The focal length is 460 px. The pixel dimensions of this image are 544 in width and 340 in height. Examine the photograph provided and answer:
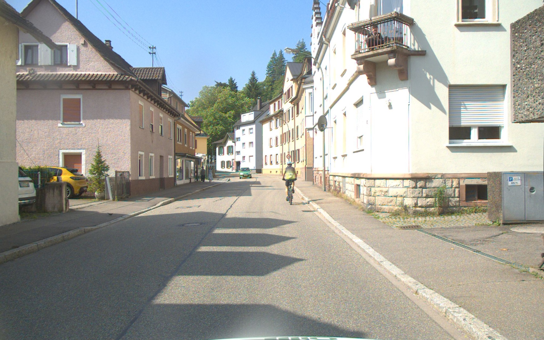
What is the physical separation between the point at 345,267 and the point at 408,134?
7.91m

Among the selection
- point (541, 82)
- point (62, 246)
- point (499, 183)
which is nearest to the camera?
point (541, 82)

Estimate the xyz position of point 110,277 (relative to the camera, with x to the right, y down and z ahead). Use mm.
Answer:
(-2429, 1532, 6693)

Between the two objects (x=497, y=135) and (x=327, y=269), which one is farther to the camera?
(x=497, y=135)

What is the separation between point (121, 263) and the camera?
7626mm

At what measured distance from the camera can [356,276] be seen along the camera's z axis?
260 inches

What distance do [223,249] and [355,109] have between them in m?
10.8

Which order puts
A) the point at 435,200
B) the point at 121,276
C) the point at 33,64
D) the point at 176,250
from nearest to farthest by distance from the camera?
the point at 121,276 < the point at 176,250 < the point at 435,200 < the point at 33,64

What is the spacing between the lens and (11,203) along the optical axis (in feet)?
40.8

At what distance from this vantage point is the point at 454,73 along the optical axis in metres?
13.9

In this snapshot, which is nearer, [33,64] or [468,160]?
[468,160]

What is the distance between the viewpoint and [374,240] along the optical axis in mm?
9646

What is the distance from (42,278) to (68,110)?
18382 mm

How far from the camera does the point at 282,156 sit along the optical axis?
72.3 m

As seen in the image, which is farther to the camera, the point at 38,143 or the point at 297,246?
the point at 38,143

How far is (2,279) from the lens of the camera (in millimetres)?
7027

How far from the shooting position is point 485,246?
8.26 meters

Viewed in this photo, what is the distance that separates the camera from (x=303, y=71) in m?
55.6

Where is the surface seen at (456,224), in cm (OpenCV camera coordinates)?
(474, 143, 1203)

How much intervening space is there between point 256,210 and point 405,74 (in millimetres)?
6779

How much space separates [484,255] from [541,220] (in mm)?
4303

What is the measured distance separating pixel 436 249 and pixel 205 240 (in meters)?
4.59

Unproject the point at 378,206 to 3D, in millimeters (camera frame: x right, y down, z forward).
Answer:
(3279, 1197, 14725)
